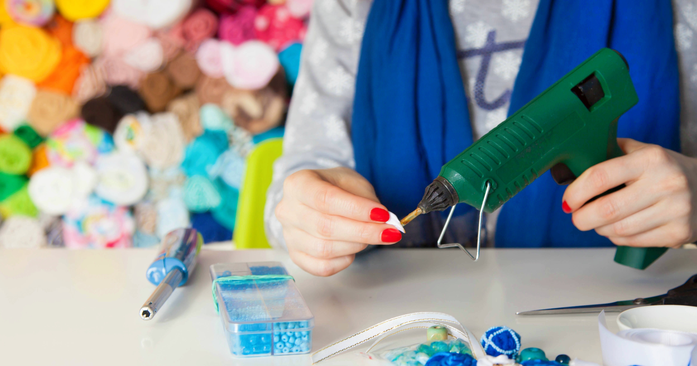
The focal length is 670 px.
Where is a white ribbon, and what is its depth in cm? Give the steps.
Pixel: (399, 328)
Edges: (312, 354), (471, 332)
Apparent size = √((471 − 312)² + (354 − 332)²) = 161 px
True size ≈ 9.0 cm
Distance from the camera = focal length × true size ÷ apparent size = 670 × 9.0 ÷ 161 = 37.5 cm
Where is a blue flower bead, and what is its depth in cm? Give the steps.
Pixel: (501, 341)
Edges: (481, 339), (520, 344)
Apparent size = √((520 − 481)² + (344 − 339)²) = 39 px
True size ≈ 2.1 cm
Distance from the camera = focal length × true size ÷ apparent size = 670 × 2.1 ÷ 39 = 36.1 cm
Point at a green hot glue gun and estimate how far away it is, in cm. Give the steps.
Pixel: (544, 144)
Edges: (404, 224), (634, 92)
Apparent size = √((634 − 404)² + (224 − 92)²) = 265 px
True size ≈ 17.2 cm
Distance from the camera = focal length × true size ÷ apparent size = 670 × 17.2 ÷ 265 = 43.5 cm
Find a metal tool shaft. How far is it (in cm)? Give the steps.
Pixel: (161, 294)
Edges: (142, 318), (180, 270)
Apparent size = √((180 − 142)² + (318 − 270)²) = 61 px
True size ≈ 3.8 cm
Distance from the camera = focal length × true size ÷ apparent size = 670 × 3.8 ÷ 61 = 41.7 cm
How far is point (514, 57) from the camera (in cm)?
65.1
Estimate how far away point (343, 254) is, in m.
0.454
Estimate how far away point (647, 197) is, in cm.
45.5
